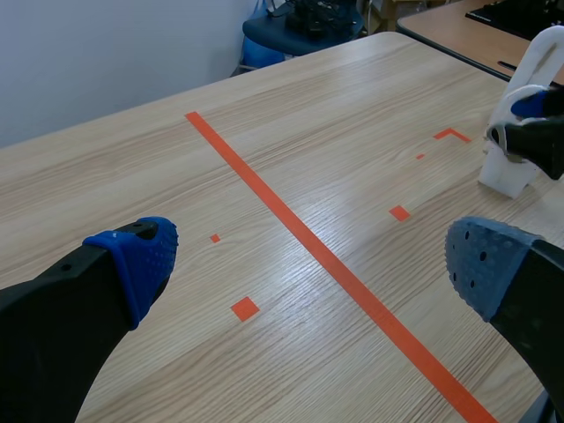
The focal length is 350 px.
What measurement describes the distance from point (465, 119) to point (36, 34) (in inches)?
45.57

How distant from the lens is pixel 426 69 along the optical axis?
2.136ft

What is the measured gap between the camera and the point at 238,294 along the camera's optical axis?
338mm

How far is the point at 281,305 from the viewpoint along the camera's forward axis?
1.090ft

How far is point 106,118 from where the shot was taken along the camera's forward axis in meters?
0.516

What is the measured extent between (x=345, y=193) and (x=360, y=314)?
16.0 cm

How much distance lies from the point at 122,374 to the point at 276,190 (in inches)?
9.94

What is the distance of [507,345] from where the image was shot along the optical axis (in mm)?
314

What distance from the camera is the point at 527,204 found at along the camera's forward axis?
0.434 metres

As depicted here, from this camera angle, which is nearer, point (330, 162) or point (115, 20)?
point (330, 162)

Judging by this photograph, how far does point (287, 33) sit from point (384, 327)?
143.5cm

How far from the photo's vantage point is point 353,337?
0.313 meters

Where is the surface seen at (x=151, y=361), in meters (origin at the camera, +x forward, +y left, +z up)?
(0.294, 0.114, -0.123)

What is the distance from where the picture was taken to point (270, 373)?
292 millimetres

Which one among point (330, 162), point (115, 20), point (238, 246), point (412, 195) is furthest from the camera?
point (115, 20)

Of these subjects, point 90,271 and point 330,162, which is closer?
point 90,271

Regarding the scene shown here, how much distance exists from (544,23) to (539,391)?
2.848 ft

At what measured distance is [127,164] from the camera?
45.3 centimetres

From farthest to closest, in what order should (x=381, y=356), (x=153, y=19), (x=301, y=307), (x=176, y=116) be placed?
(x=153, y=19)
(x=176, y=116)
(x=301, y=307)
(x=381, y=356)

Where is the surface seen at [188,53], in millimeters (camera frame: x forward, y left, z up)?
(1446, 407, 693)

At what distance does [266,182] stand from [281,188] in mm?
21

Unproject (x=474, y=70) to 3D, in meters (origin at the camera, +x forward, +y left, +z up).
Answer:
(0.654, -0.361, 0.281)

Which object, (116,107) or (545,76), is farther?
(116,107)
